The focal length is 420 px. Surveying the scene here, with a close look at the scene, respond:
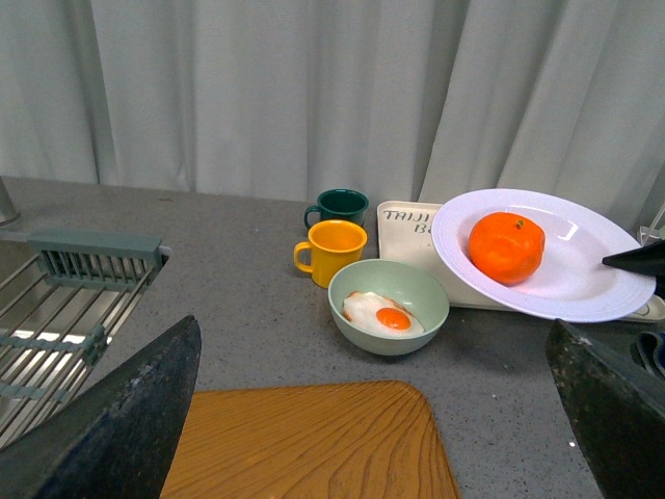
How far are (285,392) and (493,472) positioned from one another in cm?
19.6

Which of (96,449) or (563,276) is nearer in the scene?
(96,449)

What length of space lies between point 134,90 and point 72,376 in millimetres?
453

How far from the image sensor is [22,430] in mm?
417

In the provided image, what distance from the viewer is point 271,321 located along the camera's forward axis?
49.5 centimetres

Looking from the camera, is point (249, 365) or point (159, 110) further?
point (159, 110)

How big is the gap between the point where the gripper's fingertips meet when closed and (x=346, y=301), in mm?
390

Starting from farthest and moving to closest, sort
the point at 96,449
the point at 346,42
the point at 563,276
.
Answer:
1. the point at 346,42
2. the point at 563,276
3. the point at 96,449

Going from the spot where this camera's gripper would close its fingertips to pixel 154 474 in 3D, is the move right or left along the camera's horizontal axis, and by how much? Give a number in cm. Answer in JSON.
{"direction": "left", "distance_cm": 4.5}

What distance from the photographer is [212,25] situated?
0.608 metres

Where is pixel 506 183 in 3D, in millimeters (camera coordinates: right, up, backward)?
(294, 121, -694)

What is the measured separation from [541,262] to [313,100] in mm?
422

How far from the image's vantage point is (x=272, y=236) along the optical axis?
66.3cm

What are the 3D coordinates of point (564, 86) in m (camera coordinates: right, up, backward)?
(0.341, 0.247, -0.602)

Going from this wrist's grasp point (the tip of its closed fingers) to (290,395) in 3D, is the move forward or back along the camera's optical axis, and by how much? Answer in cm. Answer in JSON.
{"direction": "forward", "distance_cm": 29.6}

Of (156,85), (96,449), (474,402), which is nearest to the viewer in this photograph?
(96,449)

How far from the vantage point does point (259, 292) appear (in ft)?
1.781

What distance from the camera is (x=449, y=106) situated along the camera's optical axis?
63.5cm

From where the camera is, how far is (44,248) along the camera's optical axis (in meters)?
0.625

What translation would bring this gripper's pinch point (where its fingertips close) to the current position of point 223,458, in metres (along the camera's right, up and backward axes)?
(-0.099, -0.149, -0.237)

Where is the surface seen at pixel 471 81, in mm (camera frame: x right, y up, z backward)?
(207, 259, -613)

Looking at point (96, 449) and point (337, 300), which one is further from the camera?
point (337, 300)

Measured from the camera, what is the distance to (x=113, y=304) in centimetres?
59.7

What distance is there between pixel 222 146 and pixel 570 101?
0.556 meters

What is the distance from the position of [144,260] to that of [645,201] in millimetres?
830

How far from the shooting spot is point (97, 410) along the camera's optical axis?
0.220 feet

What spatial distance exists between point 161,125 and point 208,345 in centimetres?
43.5
